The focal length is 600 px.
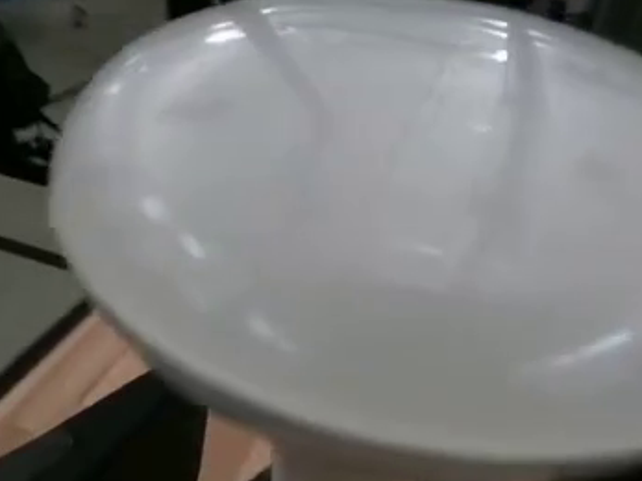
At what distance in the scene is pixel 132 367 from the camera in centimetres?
46.5

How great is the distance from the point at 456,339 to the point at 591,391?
13 mm

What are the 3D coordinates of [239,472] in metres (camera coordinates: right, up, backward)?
(-0.055, -0.156, -0.393)

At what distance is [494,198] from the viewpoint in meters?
0.070

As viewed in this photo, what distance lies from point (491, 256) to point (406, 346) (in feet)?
0.047

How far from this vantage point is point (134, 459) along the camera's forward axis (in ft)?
0.223

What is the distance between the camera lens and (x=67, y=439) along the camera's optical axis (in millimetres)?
67

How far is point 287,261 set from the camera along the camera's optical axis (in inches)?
2.43

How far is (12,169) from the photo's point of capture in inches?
27.40

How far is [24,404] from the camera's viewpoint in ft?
1.373

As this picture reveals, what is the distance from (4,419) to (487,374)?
43.7 cm

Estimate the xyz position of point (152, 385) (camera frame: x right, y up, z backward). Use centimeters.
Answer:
(-2.4, -2.1, -8.3)

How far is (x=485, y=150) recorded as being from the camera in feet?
0.247

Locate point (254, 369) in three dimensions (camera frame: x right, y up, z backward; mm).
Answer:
(-6, -12, -55)

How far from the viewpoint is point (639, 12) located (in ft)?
1.087

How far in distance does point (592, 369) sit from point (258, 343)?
0.032 meters
